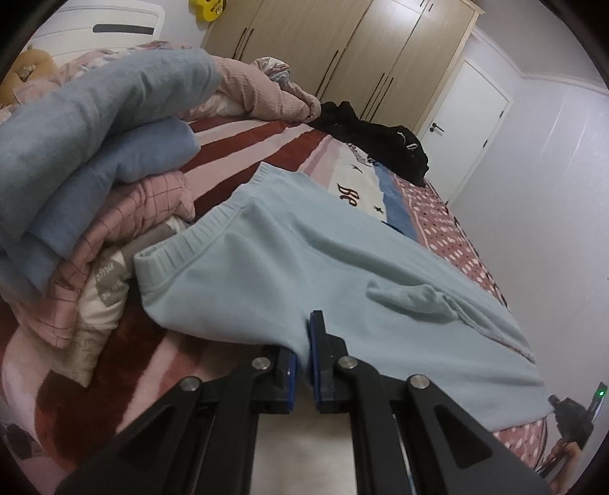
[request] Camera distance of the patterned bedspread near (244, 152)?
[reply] 0.458 meters
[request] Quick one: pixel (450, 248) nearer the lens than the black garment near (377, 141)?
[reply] yes
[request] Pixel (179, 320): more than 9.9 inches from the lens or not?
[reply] no
